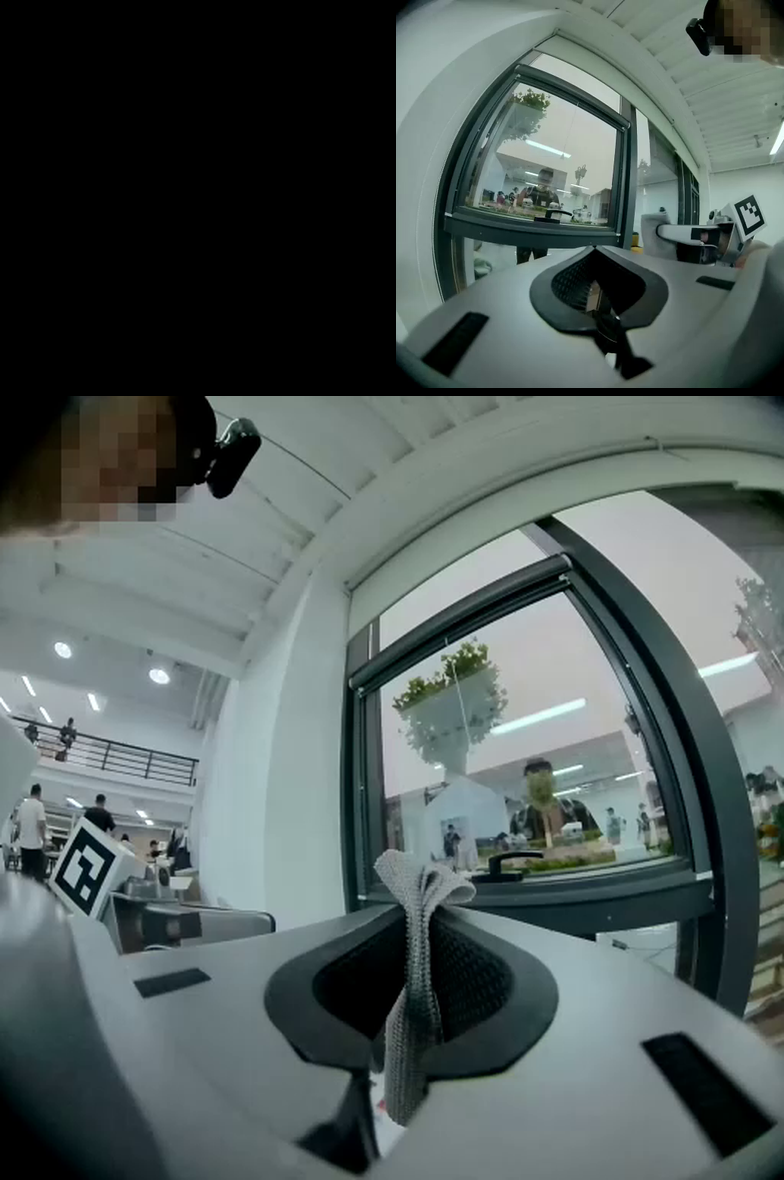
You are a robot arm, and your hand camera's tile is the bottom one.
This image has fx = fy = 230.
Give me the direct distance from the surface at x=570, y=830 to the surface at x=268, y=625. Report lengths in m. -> 1.915 m
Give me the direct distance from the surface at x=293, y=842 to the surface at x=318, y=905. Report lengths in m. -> 0.194 m
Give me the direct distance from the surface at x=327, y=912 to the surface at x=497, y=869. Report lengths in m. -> 0.490 m
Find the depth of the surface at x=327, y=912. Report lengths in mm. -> 629 mm
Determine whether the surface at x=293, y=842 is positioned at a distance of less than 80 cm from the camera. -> yep
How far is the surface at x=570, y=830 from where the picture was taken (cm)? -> 41.6 cm
